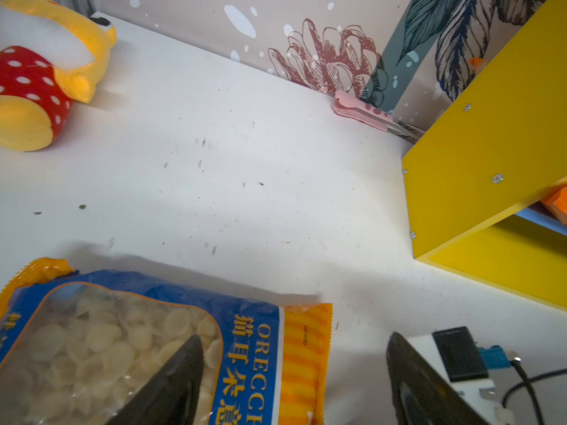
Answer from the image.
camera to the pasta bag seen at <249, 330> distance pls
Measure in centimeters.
20.0cm

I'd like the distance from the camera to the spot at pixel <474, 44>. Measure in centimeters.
43.4cm

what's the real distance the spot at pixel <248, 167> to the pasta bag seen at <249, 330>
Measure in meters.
0.208m

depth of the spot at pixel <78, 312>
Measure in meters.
0.170m

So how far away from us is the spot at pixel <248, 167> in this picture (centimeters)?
34.2cm

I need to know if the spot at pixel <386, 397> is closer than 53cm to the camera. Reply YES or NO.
YES

